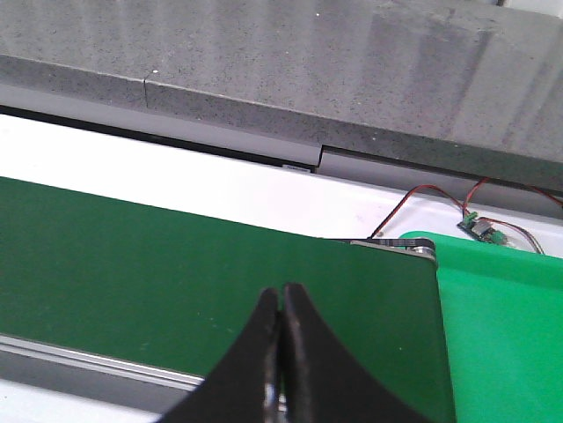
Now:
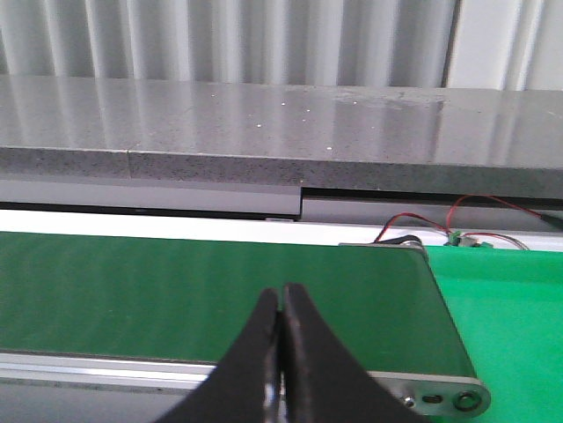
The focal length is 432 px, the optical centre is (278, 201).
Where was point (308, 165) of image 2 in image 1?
[334, 124]
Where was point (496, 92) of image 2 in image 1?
[556, 24]
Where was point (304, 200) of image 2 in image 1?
[325, 153]
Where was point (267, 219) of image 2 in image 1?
[284, 167]
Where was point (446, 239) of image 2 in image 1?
[461, 217]
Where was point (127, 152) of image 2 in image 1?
[143, 81]
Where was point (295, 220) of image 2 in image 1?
[312, 171]
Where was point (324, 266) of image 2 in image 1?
[333, 270]
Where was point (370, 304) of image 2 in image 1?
[372, 326]
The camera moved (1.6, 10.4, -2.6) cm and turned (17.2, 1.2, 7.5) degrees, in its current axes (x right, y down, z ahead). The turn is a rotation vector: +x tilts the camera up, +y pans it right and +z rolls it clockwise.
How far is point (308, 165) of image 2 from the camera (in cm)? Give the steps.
Match in image 1: (334, 124)
Lens distortion: small
Corrected for the turn = (334, 124) rotated by (-17.2, -1.2, -7.5) degrees = (322, 248)
Shift in y = 248 - 165 = 83 px
Pixels from centre = 248 - 201 = 47 px
Depth = (focal length * move down - pixels from centre * move ahead) / shift = (432 * 10.4 - 47 * (-2.6)) / 83 = (4492.8 - (-122.2)) / 83 = 4615 / 83 = 55.6 cm
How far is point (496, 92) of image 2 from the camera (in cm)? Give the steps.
Match in image 1: (556, 24)
Lens distortion: small
Corrected for the turn = (556, 24) rotated by (-17.2, -1.2, -7.5) degrees = (507, 133)
Shift in y = 133 - 92 = 41 px
Pixels from centre = 133 - 201 = -68 px
Depth = (focal length * move down - pixels from centre * move ahead) / shift = (432 * 10.4 - (-68) * (-2.6)) / 41 = (4492.8 - 176.8) / 41 = 4316 / 41 = 105.3 cm
